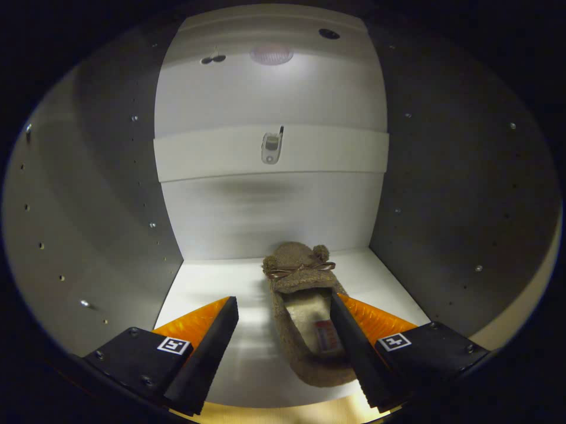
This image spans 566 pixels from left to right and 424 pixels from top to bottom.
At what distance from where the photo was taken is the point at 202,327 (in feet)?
0.289

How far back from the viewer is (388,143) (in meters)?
0.244

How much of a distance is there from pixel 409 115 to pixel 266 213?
0.256 m

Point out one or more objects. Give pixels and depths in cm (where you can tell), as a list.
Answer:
- small metal clip [272, 147]: 23.5 cm
- round pinkish disc [270, 55]
- little dark fitting [212, 59]
- pale cross rail [209, 156]: 22.8 cm
- raised band [327, 152]
- white floor board [251, 353]: 13.4 cm

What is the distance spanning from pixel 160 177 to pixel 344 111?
274 millimetres

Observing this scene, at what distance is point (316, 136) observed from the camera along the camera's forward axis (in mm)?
235

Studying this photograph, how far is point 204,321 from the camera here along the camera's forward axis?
0.314ft

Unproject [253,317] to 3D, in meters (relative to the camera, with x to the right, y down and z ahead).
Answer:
(-0.033, 0.132, 0.181)

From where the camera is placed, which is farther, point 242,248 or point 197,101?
point 242,248

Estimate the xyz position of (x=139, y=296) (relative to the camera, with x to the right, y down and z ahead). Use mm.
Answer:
(-158, 104, 148)

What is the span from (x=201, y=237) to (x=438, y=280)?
32.8 centimetres

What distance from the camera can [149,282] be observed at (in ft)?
0.575

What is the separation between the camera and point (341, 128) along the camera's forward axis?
23.3 centimetres

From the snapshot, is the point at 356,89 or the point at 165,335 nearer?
the point at 165,335

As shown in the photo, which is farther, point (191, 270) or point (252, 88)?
point (191, 270)

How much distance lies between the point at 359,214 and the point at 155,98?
375 millimetres

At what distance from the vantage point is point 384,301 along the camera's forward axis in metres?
0.188

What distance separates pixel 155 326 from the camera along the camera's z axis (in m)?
0.148
